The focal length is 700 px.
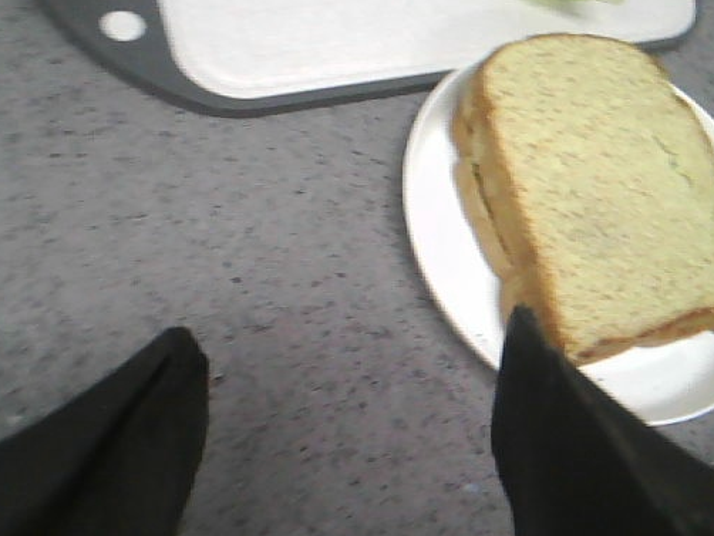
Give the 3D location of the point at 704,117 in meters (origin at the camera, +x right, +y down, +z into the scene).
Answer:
(0.174, -0.075, 0.344)

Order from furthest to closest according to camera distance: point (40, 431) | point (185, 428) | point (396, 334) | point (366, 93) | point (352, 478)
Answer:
1. point (366, 93)
2. point (396, 334)
3. point (352, 478)
4. point (185, 428)
5. point (40, 431)

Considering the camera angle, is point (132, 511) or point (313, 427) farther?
point (313, 427)

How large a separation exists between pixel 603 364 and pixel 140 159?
209mm

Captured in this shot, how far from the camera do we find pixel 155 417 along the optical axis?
0.097 m

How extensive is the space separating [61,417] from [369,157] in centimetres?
23.6

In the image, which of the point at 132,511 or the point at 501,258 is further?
the point at 501,258

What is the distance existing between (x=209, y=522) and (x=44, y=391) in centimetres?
7.0

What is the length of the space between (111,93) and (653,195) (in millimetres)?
232

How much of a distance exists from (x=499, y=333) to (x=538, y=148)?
77mm

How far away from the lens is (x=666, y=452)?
0.272 feet

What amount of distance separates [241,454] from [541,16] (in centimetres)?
26.7

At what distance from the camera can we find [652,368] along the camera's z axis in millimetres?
302

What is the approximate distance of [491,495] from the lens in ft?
0.872

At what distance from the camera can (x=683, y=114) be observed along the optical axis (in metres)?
0.316

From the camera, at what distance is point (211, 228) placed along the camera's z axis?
277 millimetres

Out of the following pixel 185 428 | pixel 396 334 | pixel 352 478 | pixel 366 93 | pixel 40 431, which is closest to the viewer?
pixel 40 431

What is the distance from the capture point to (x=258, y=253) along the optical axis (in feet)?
0.911

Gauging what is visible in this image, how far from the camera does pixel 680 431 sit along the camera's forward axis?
0.979 feet

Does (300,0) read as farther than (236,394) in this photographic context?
Yes

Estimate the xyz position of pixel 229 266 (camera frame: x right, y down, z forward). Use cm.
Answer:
(-5.0, -0.1, 27.3)

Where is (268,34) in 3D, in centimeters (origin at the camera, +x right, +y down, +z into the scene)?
(-4.0, -10.6, 31.1)

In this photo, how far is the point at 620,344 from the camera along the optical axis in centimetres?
26.9
